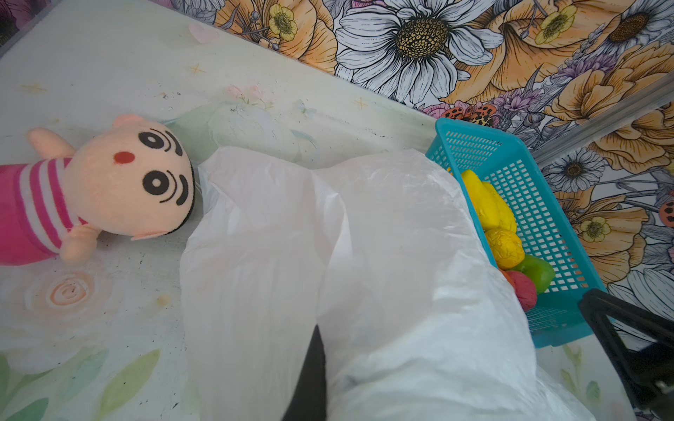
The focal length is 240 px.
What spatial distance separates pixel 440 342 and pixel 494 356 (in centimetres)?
2.3

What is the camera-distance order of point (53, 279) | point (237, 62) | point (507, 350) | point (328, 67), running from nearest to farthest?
point (507, 350)
point (53, 279)
point (237, 62)
point (328, 67)

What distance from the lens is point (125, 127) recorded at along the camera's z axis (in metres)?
0.234

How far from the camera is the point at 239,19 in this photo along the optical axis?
47.9 centimetres

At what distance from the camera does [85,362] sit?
0.217 meters

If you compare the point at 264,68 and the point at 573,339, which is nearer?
the point at 573,339

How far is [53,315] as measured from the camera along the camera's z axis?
0.724 ft

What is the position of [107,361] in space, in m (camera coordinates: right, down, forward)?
(-0.209, 0.140, 0.222)

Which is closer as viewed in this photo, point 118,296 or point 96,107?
point 118,296

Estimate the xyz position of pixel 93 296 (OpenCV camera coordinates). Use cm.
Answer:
(-23.6, 8.7, 23.7)

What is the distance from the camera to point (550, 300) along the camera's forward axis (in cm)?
44.0

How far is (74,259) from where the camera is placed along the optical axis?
21.4 centimetres

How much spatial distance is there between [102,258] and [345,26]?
53.2 centimetres

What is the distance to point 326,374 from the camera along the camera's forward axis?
7.0 cm

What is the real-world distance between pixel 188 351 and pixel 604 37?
0.852m

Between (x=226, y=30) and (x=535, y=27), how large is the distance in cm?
62.3

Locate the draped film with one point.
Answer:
(382,236)

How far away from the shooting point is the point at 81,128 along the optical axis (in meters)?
0.304
